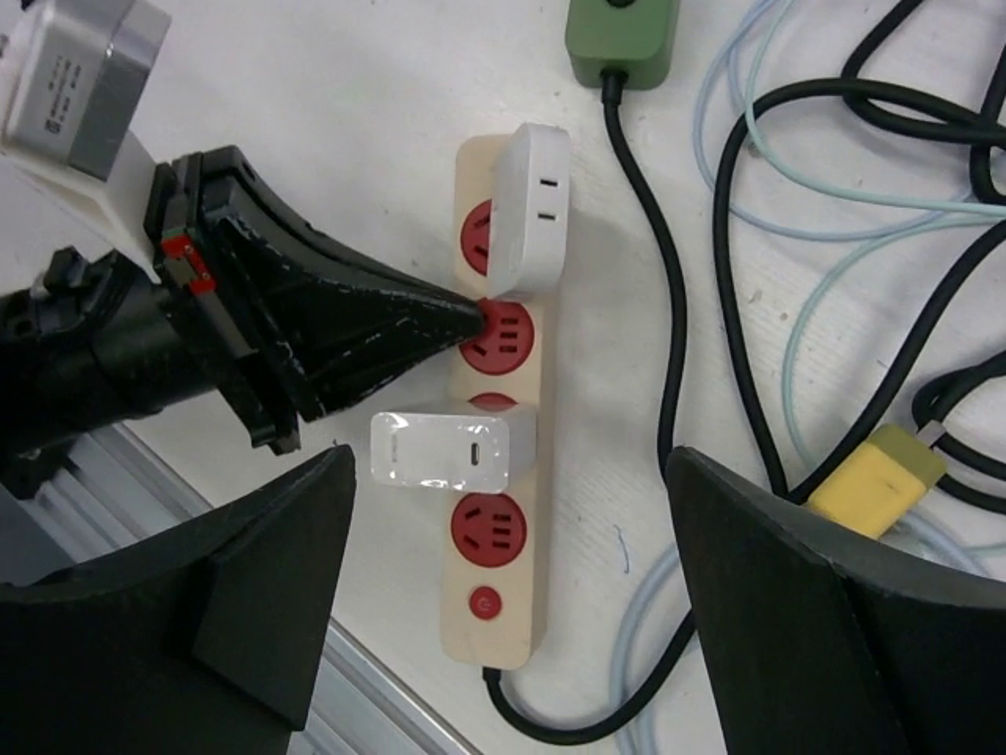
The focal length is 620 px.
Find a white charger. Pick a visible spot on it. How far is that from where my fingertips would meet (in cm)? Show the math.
Where the fingertips would meet: pixel (509, 462), depth ≈ 14.9 cm
White charger: pixel (528, 224), depth ≈ 22.0 cm
Forward = object depth - fingertip depth = 22.0 - 14.9 = 7.1 cm
Right of the fingertips ≈ 0.6 cm
Down from the fingertips ≈ -7.6 cm
Distance = √(forward² + right² + down²) = √(7.1² + 0.6² + (-7.6)²) = 10.4 cm
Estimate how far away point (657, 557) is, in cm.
29.5
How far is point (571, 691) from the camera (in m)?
0.306
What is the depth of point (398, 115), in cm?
32.6
